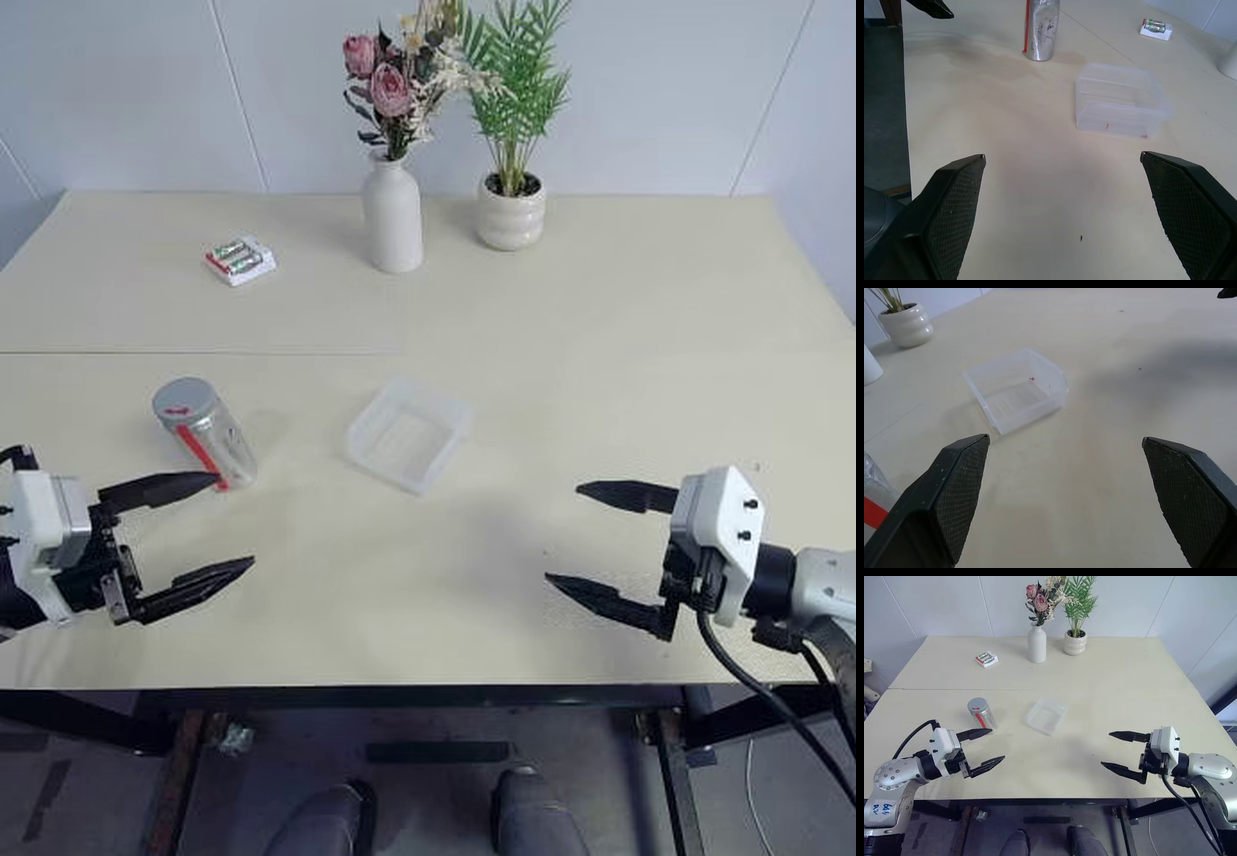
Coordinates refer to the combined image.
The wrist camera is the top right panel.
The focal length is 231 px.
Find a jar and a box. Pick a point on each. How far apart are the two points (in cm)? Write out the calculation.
Jar: at (1040, 26), depth ≈ 34.9 cm
Box: at (1120, 99), depth ≈ 34.1 cm
Offset in the image plane ≈ 16.5 cm
Depth offset = 34.9 − 34.1 = 0.8 cm
Straight-line distance = √(offset in the image plane² + depth offset²) = √(16.5² + 0.8²) = 16.5 cm
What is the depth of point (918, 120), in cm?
26.8
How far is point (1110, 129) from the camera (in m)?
0.281
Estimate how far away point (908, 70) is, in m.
0.339
